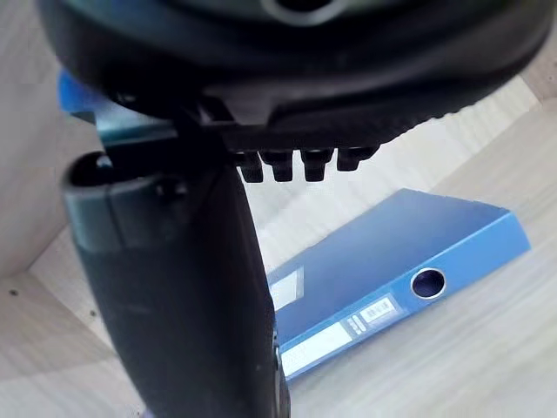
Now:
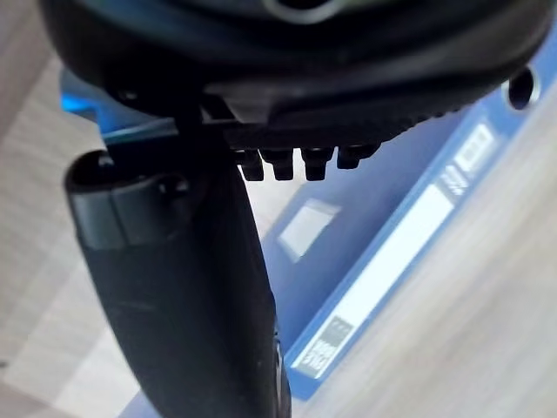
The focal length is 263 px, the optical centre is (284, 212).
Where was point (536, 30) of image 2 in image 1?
on the gripper
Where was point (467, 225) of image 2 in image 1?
[517, 273]
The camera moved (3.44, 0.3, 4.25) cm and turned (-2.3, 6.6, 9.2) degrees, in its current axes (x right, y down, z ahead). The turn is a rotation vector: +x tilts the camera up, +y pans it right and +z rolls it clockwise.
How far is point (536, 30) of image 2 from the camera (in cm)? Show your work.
Same point in image 1: it moves with the camera, so can't triangulate
Estimated depth ≈ 4.1 cm
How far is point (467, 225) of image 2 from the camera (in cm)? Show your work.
Same point in image 1: (517, 273)
Lens distortion: small
With the camera's turn undone = (517, 273) rotated by (2.3, -6.6, -9.2) degrees = (472, 225)
Parallax in x = 472 - 467 = 5 px, too small to triangulate
Estimated depth ≈ 18.2 cm
